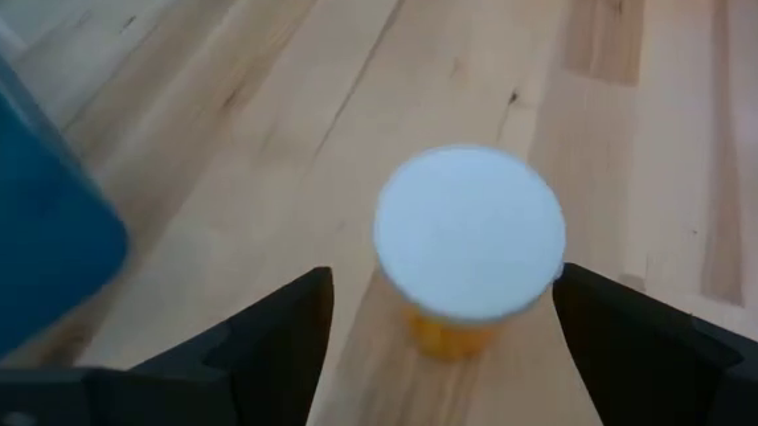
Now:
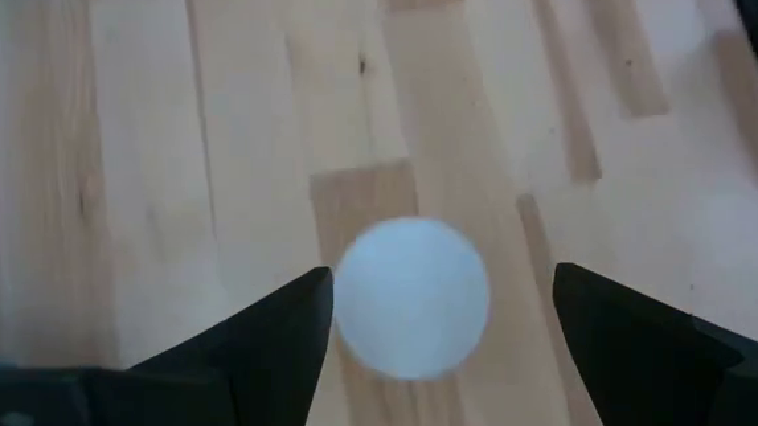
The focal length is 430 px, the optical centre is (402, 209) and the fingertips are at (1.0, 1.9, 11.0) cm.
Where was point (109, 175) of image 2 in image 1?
[263, 89]
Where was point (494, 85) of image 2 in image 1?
[640, 163]
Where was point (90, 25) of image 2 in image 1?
out of view
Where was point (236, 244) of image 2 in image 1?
[320, 180]
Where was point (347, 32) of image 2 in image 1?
[513, 69]
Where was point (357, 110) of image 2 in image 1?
[491, 127]
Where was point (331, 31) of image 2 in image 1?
[499, 63]
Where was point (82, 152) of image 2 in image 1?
[256, 68]
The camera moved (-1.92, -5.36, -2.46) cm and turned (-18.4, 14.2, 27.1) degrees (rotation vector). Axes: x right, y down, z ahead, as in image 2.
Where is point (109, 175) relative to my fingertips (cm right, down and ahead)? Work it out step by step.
In image 1: (263, 89)
Lens distortion: small
With the camera's turn undone = (263, 89) rotated by (18.4, -14.2, -27.1) degrees = (12, 28)
Parallax in y = 28 − 175 = -147 px
Pixels from centre = 28 − 209 = -181 px
Depth = (focal length × move down − pixels from centre × move ahead) ÷ parallax = (430 × (-5.36) − (-181) × (-2.46)) ÷ (-147) = (-2304.8 − 445.26) ÷ (-147) = -2750.06 ÷ (-147) = 18.7 cm
Right of the camera = (x − centre x) × depth ÷ focal length = (109 − 402) × 18.7 ÷ 430 = -12.7 cm
Down from the camera = (y − centre y) × depth ÷ focal length = (175 − 209) × 18.7 ÷ 430 = -1.5 cm
From the fingertips = (right, down, depth) − fingertips = (-12.7, -1.5, 18.7) − (1.0, 1.9, 11.0) = (-13.7, -3.4, 7.7) cm
Between the fingers? no
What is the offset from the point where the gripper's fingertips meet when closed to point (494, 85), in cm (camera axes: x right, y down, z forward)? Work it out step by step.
In image 1: (640, 163)
Lens distortion: small
With the camera's turn undone = (640, 163) rotated by (18.4, -14.2, -27.1) degrees = (459, -57)
Parallax in y = -57 − 85 = -142 px
Pixels from centre = -57 − 209 = -266 px
Depth = (focal length × move down − pixels from centre × move ahead) ÷ parallax = (430 × (-5.36) − (-266) × (-2.46)) ÷ (-142) = (-2304.8 − 654.36) ÷ (-142) = -2959.16 ÷ (-142) = 20.8 cm
Right of the camera = (x − centre x) × depth ÷ focal length = (494 − 402) × 20.8 ÷ 430 = 4.5 cm
Down from the camera = (y − centre y) × depth ÷ focal length = (85 − 209) × 20.8 ÷ 430 = -6.0 cm
From the fingertips = (right, down, depth) − fingertips = (4.5, -6.0, 20.8) − (1.0, 1.9, 11.0) = (3.5, -7.9, 9.8) cm
Between the fingers? no
